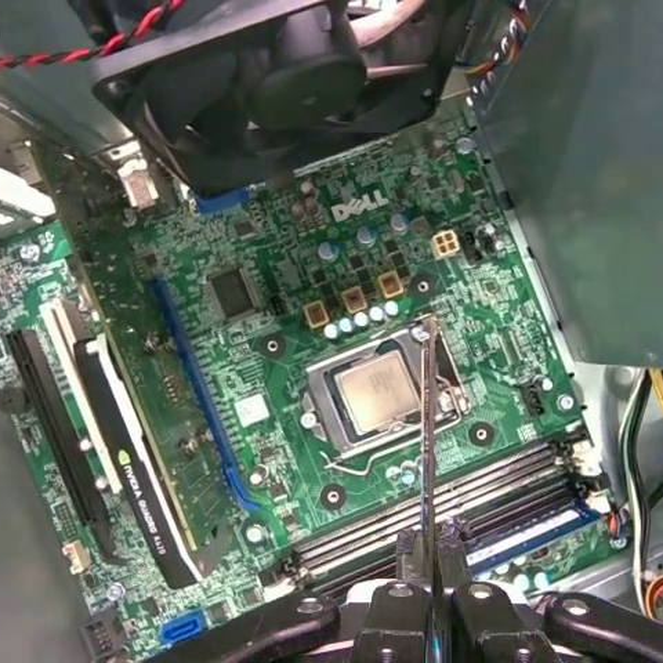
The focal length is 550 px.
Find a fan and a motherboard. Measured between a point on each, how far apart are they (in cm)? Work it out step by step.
Fan: pixel (246, 90), depth ≈ 14.8 cm
Motherboard: pixel (206, 365), depth ≈ 25.0 cm
Difference across the image ≈ 9.2 cm
Depth difference = 25.0 − 14.8 = 10.2 cm
Straight-line distance = √(difference across the image² + depth difference²) = √(9.2² + 10.2²) = 13.7 cm
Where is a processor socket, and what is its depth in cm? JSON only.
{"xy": [362, 397], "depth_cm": 25.0}
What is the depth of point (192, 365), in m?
0.24
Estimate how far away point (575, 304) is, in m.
0.25
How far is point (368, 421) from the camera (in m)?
0.25
